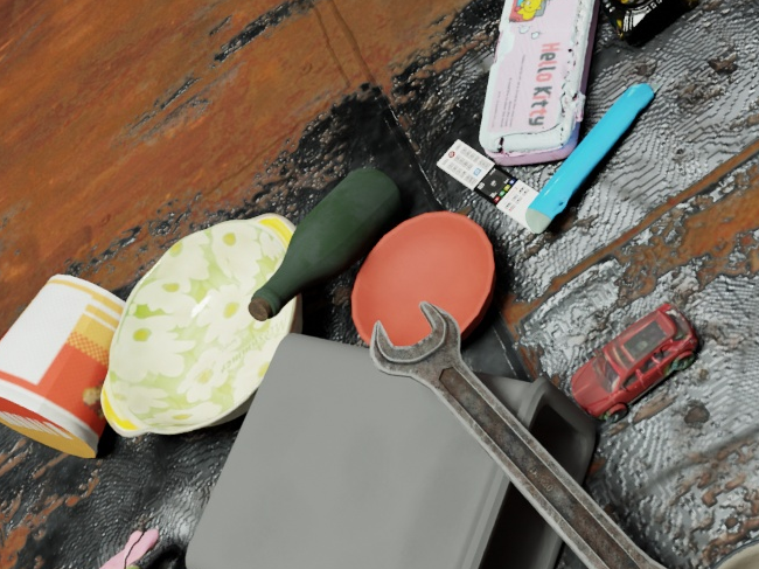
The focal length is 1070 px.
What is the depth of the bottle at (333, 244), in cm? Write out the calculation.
Edges: (252, 317), (390, 178)
Actual size parallel to the image plane ≈ 15.0 cm
Size in pixels = √((390 - 252)² + (317 - 178)²) = 196 px
Distance = focal length · actual size / size in pixels = 1070 · 15.0 / 196 = 81.9 cm
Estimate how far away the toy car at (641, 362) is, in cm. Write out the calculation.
Edges: (578, 405), (690, 322)
Actual size parallel to the image plane ≈ 9.1 cm
Size in pixels = √((690 - 578)² + (405 - 322)²) = 139 px
Distance = focal length · actual size / size in pixels = 1070 · 9.1 / 139 = 70.1 cm
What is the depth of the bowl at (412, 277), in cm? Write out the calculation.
Edges: (354, 280), (494, 279)
Actual size parallel to the image plane ≈ 10.6 cm
Size in pixels = √((494 - 354)² + (280 - 279)²) = 140 px
Distance = focal length · actual size / size in pixels = 1070 · 10.6 / 140 = 81.0 cm
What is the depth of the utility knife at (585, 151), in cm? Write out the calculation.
Edges: (646, 83), (528, 229)
Actual size parallel to the image plane ≈ 14.1 cm
Size in pixels = √((646 - 528)² + (229 - 83)²) = 188 px
Distance = focal length · actual size / size in pixels = 1070 · 14.1 / 188 = 80.2 cm
